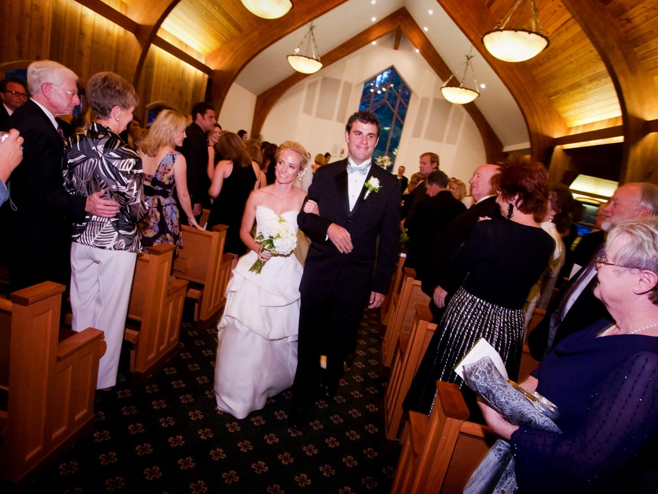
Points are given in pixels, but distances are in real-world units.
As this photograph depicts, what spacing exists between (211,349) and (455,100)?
9.07 meters

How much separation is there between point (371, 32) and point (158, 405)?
46.6 ft

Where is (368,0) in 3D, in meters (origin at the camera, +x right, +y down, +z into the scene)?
(1.12, -6.93, 10.97)

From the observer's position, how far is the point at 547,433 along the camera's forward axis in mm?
1127

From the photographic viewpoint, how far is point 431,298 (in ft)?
10.8

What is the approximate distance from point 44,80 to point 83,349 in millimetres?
1454

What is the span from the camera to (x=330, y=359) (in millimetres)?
2876

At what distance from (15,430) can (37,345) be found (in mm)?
436

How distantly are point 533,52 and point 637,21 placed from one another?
1500mm

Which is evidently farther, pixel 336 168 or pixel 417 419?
pixel 336 168

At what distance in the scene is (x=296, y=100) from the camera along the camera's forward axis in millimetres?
14890

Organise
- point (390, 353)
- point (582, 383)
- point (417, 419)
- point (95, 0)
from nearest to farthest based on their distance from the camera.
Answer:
point (582, 383), point (417, 419), point (390, 353), point (95, 0)

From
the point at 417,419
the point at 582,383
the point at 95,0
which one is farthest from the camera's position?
the point at 95,0

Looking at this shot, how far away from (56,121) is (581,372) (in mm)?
2837

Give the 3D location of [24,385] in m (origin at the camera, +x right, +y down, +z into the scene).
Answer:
(-1.40, 0.63, 1.81)

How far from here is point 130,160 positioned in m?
2.27

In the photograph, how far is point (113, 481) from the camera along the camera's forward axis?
6.86 feet

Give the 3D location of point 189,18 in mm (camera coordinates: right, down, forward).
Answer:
(-3118, -5117, 8731)

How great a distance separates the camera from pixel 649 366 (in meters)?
0.99

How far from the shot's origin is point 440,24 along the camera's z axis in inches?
448

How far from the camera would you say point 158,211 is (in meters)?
3.47

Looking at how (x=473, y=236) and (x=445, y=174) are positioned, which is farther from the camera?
(x=445, y=174)
